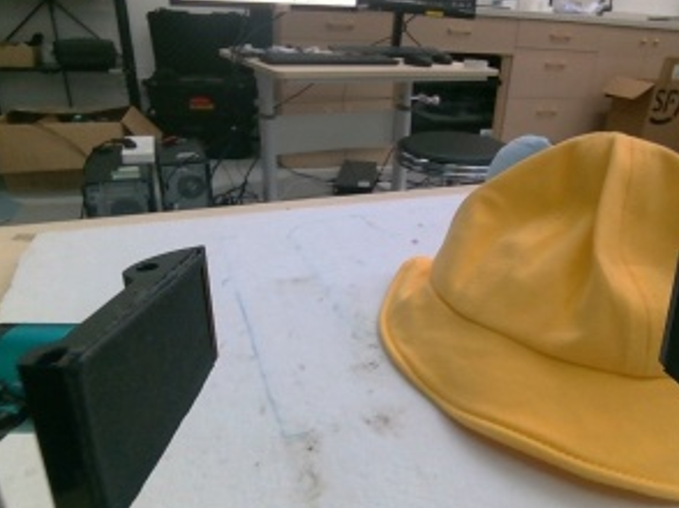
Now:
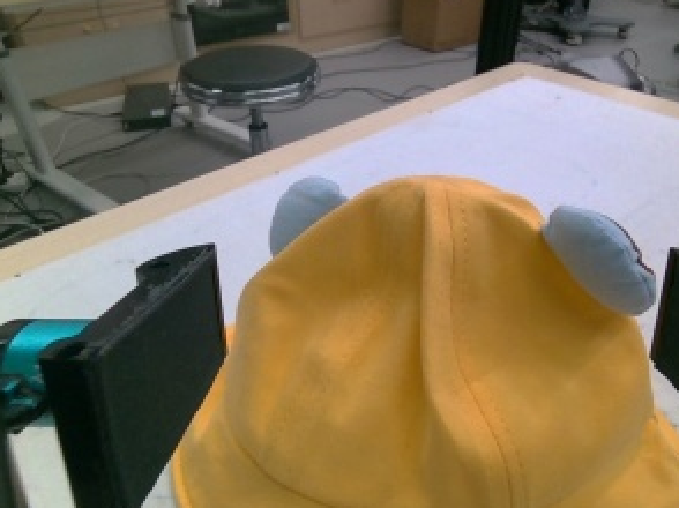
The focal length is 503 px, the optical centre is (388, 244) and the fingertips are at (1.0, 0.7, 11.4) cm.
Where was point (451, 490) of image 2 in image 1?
[599, 325]
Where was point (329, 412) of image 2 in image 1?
[513, 271]
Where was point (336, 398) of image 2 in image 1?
[520, 264]
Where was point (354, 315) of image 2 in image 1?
[543, 223]
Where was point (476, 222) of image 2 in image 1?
[652, 161]
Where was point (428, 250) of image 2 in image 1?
[611, 171]
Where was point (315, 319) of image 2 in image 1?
[512, 225]
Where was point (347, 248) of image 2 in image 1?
[547, 178]
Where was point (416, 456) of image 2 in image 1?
[575, 306]
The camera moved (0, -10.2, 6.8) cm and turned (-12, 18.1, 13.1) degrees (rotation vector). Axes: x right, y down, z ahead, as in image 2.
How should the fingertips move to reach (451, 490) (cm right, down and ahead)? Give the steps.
In image 1: (599, 325)
Lens distortion: small
Corrected for the turn = (599, 325) rotated by (12, -18.1, -13.1) degrees = (429, 188)
Shift in y = 188 - 490 = -302 px
Pixels from centre = 188 - 244 = -56 px
Depth = (focal length · move down - pixels from centre · move ahead) / shift = (503 · (-10.2) - (-56) · 6.8) / (-302) = (-5130.6 - (-380.8)) / (-302) = -4749.8 / (-302) = 15.7 cm
Right of the camera = (x - centre x) · depth / focal length = (451 - 388) · 15.7 / 503 = 2.0 cm
Down from the camera = (y - centre y) · depth / focal length = (490 - 244) · 15.7 / 503 = 7.7 cm
Offset = (right, down, depth) - fingertips = (2.0, 7.7, 15.7) - (1.0, 0.7, 11.4) = (1.0, 7.0, 4.3) cm
Between the fingers? no
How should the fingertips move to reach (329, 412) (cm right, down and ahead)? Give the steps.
In image 1: (513, 271)
Lens distortion: small
Corrected for the turn = (513, 271) rotated by (12, -18.1, -13.1) degrees = (344, 155)
Shift in y = 155 - 412 = -257 px
Pixels from centre = 155 - 244 = -89 px
Depth = (focal length · move down - pixels from centre · move ahead) / shift = (503 · (-10.2) - (-89) · 6.8) / (-257) = (-5130.6 - (-605.2)) / (-257) = -4525.4 / (-257) = 17.6 cm
Right of the camera = (x - centre x) · depth / focal length = (329 - 388) · 17.6 / 503 = -2.1 cm
Down from the camera = (y - centre y) · depth / focal length = (412 - 244) · 17.6 / 503 = 5.9 cm
Offset = (right, down, depth) - fingertips = (-2.1, 5.9, 17.6) - (1.0, 0.7, 11.4) = (-3.1, 5.2, 6.2) cm
Between the fingers? no
